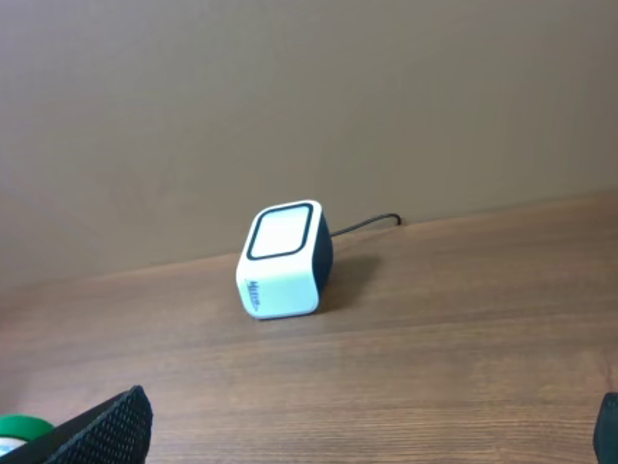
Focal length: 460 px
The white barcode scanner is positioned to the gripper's left.
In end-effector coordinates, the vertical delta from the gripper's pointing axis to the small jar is 19.5cm down.
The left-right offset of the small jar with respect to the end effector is 26.8cm left.
